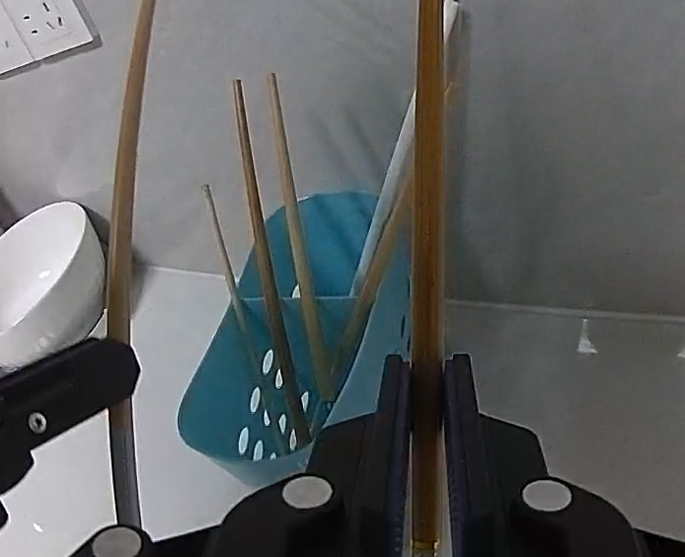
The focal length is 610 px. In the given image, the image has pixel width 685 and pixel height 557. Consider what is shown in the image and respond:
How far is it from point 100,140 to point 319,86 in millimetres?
230

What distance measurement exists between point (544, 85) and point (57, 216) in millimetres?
494

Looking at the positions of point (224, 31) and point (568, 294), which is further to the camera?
point (568, 294)

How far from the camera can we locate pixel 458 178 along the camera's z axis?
336 mm

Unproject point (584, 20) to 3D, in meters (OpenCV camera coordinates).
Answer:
(0.103, -0.112, 0.231)

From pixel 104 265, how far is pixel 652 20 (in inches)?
19.65

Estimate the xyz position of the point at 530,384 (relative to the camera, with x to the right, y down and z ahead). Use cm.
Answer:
(11.5, 6.8, 36.2)

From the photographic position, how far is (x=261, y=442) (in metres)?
0.319

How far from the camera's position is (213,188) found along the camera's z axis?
443mm

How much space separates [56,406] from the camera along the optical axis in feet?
0.495

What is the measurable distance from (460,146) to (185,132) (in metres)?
0.199

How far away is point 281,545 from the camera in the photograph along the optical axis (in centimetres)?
7.3

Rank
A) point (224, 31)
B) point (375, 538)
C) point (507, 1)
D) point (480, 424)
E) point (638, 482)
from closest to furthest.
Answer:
point (375, 538)
point (480, 424)
point (507, 1)
point (638, 482)
point (224, 31)

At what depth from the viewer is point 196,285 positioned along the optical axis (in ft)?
1.805

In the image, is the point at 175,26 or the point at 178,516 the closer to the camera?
the point at 175,26

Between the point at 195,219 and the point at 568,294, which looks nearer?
the point at 568,294

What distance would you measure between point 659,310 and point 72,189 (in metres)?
0.517

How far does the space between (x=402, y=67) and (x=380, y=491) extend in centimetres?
24.9

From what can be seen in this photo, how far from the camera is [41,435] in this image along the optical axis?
0.145 meters

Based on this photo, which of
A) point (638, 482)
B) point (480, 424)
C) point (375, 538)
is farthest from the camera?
point (638, 482)

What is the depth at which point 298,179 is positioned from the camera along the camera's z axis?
39.3 centimetres

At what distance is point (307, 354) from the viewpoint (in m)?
0.317

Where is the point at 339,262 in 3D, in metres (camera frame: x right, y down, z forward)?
(-0.002, -0.010, 0.367)
